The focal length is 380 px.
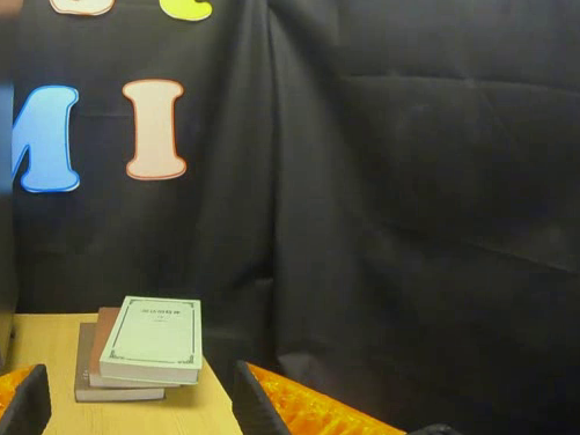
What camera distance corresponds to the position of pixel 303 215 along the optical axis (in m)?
0.84

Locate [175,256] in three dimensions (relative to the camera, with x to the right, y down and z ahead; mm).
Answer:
(-272, 107, 849)

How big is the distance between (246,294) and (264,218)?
227 mm

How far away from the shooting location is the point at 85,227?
72.6 cm

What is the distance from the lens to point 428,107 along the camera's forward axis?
702 mm

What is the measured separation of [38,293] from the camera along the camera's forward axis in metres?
0.68

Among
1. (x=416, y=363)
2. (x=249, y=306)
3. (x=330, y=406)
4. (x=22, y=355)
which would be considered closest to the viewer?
(x=330, y=406)

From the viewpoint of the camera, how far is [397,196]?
0.75m

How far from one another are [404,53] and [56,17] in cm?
80.6

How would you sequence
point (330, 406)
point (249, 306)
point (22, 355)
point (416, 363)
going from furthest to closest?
point (249, 306) > point (416, 363) > point (22, 355) > point (330, 406)

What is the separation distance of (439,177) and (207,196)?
21.00 inches

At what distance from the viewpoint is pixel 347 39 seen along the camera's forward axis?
0.77 m

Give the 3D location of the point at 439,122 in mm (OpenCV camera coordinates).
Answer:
(325, -208, 695)

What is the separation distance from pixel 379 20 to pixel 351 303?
0.71m

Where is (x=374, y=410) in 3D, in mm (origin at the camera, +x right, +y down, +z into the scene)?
(241, 479, 733)

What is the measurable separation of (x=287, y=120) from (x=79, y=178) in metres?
0.49

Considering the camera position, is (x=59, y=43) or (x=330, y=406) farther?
(x=59, y=43)

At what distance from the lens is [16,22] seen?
1.402ft

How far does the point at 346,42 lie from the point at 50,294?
96.6 centimetres

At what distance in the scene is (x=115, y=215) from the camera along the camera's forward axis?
2.499 ft

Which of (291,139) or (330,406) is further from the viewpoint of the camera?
(291,139)

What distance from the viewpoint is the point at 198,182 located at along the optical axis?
33.58 inches

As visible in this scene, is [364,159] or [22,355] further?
[364,159]
